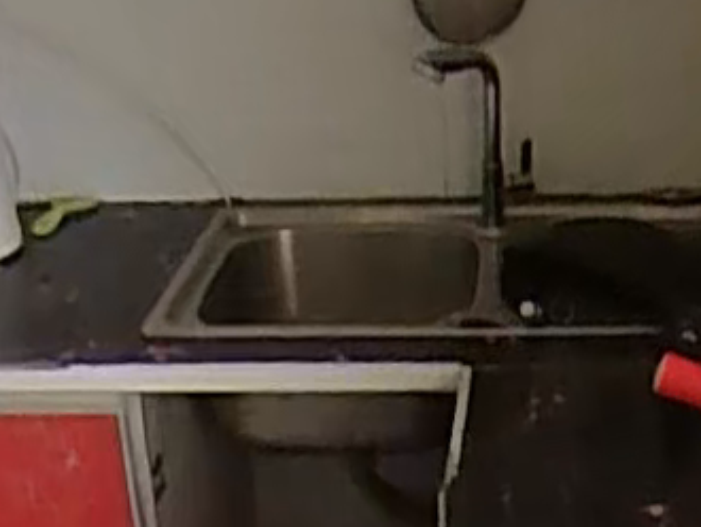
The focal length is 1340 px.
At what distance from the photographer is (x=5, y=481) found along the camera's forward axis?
5.037 ft

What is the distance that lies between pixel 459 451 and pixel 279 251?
647 millimetres

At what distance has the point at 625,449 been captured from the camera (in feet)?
3.825

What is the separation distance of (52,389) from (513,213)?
2.147ft

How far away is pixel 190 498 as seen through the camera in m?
1.664

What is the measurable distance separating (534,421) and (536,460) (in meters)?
0.073

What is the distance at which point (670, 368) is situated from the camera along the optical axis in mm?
1139

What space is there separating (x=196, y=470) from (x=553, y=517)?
0.626 m

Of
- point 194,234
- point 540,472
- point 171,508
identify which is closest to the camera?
point 540,472

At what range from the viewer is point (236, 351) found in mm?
1431

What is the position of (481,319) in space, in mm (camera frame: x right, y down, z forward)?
(143, 61, 1459)

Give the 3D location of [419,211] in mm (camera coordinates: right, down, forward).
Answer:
(93, -70, 1809)

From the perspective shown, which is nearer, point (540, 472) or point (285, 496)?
point (540, 472)

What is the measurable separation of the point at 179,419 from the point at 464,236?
0.454 m

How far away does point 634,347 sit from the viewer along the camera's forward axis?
1373 millimetres

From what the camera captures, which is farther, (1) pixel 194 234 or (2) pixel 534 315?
(1) pixel 194 234

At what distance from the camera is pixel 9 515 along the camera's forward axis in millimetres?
1558

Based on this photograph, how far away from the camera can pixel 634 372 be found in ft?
4.282

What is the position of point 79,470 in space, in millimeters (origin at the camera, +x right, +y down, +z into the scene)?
(-302, 232, 1514)

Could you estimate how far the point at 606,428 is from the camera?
1.201 m

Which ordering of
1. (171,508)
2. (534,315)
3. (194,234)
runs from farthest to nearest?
(194,234) > (171,508) > (534,315)

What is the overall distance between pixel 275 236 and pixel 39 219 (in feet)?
1.036
